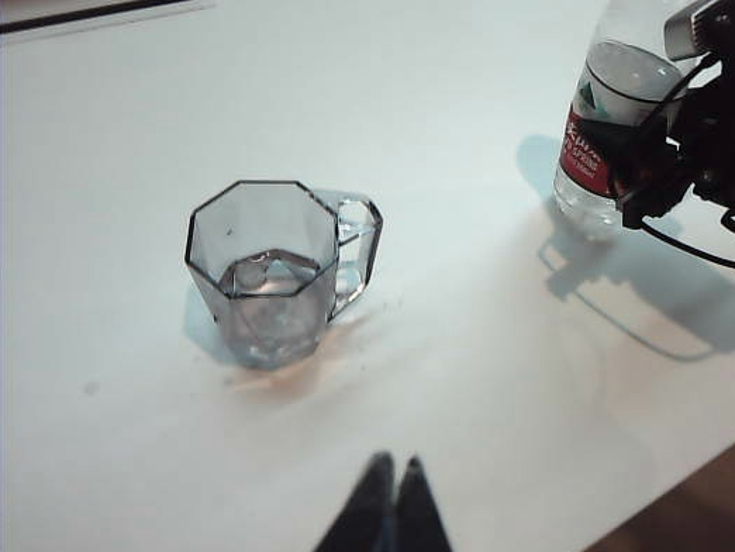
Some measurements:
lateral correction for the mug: Left
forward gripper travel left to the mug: 292 millimetres
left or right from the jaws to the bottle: Right
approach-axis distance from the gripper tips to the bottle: 324 millimetres
